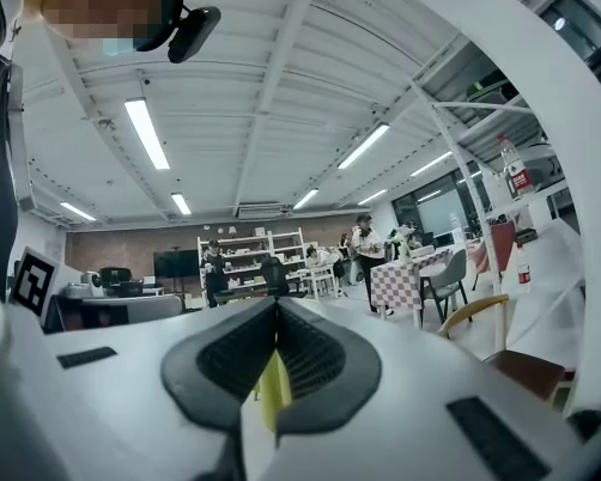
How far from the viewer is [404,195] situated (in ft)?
17.096

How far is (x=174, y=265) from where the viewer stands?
164.61 inches

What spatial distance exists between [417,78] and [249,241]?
5.033 m

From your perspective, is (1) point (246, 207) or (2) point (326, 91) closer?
(2) point (326, 91)

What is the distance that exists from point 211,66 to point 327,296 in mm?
4786

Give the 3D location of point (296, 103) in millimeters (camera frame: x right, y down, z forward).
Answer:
(-15, -1701, 1874)

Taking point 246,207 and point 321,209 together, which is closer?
point 246,207

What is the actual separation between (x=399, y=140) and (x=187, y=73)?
12.187 feet

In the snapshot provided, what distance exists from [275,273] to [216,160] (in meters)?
2.313

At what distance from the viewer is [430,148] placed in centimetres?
337.0

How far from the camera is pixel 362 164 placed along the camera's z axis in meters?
3.884

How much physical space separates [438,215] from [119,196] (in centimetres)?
832.8

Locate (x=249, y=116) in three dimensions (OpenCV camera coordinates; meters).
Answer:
(-0.628, -1.576, 1.915)

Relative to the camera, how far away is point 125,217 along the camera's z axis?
3820mm

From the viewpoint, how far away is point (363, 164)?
3.897 meters

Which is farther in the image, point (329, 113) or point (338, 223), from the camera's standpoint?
point (338, 223)

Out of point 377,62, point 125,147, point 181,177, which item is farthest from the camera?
point 181,177

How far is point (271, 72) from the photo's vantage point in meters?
1.244

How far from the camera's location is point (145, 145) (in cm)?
137.1

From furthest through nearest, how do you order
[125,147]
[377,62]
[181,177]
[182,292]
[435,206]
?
[435,206]
[182,292]
[181,177]
[125,147]
[377,62]

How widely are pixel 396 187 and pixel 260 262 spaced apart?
4648 mm

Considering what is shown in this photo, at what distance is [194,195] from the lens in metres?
3.698

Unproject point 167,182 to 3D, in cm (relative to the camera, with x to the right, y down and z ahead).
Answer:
(-264.1, -109.4, 288.8)
